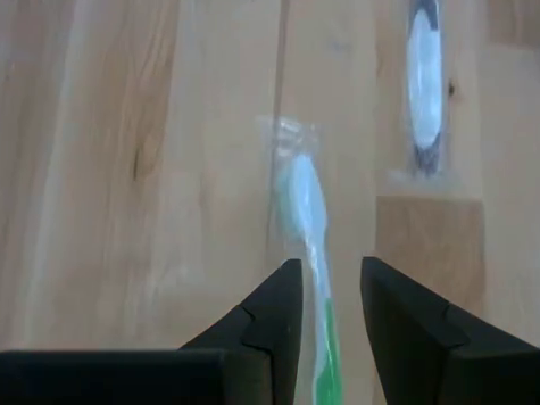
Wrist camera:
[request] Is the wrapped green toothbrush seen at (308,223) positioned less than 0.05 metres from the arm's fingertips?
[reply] Yes.
